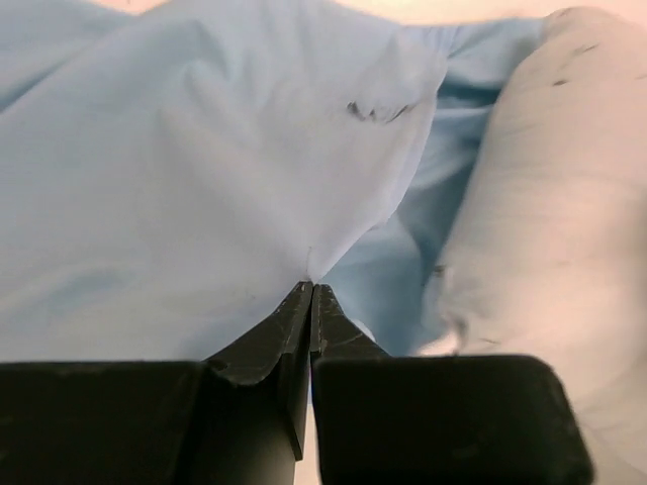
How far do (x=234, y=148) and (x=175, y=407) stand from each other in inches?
13.15

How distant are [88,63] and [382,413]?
411 mm

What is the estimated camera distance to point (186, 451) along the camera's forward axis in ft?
0.117

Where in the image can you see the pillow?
(556, 202)

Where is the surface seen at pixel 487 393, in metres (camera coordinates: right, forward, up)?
(0.013, 0.031, -0.012)

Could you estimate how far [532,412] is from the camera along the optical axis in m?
0.030

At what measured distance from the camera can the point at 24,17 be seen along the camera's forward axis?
0.349m

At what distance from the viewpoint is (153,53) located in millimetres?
347

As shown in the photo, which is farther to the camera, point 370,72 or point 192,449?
point 370,72

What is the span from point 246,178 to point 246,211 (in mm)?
30

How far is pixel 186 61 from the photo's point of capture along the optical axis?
35.3 centimetres

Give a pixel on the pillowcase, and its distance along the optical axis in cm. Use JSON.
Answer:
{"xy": [203, 202], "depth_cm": 33.5}

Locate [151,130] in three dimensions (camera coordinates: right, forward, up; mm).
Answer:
(-152, 342, 101)

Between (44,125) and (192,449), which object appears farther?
(44,125)

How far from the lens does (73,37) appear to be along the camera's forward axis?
1.159 ft

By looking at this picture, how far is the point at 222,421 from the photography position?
0.046 meters

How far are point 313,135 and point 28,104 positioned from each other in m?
0.244

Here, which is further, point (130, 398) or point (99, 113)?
point (99, 113)

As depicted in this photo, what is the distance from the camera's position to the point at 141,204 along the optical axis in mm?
337
